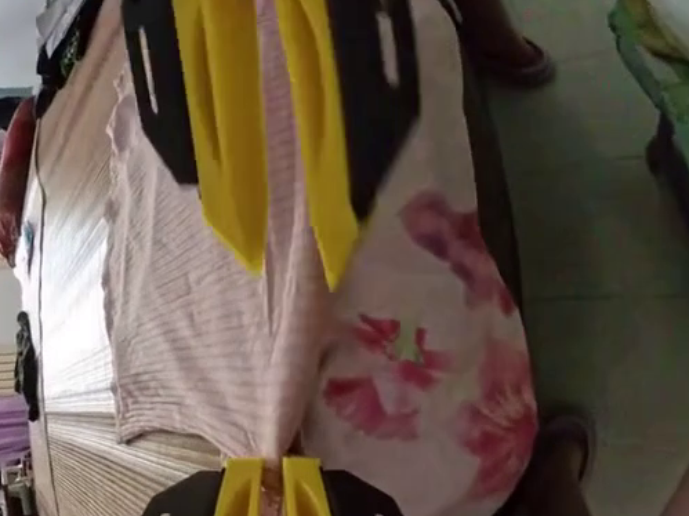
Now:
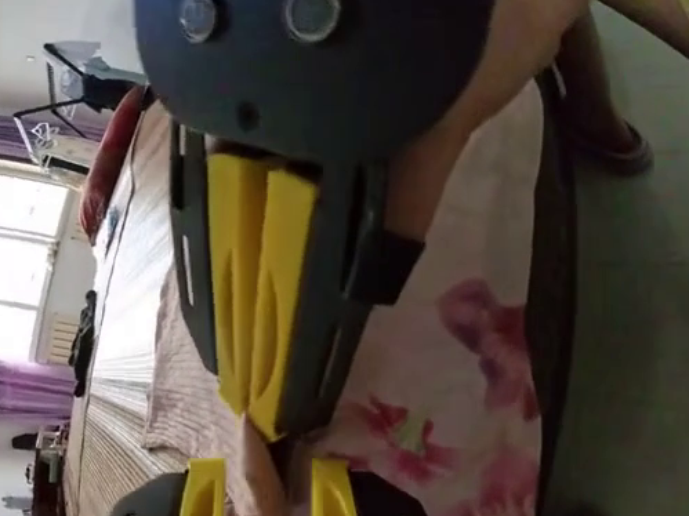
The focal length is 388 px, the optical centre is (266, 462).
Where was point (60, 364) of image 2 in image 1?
[6, 396]
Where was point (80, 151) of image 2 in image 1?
out of view
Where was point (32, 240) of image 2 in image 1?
out of view
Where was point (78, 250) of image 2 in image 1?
out of view
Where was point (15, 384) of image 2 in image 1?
out of view
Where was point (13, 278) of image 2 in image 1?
out of view
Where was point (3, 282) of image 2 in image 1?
out of view
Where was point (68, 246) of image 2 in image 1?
out of view
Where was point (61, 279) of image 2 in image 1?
out of view
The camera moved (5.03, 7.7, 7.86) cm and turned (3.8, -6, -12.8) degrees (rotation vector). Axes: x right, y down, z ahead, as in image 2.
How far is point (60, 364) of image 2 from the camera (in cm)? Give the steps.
In image 1: (6, 396)
Lens distortion: too large to triangulate
Estimated depth ~ 453.6 cm
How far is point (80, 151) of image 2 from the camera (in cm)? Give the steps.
In image 1: out of view, so can't triangulate
Estimated depth ~ 295.9 cm
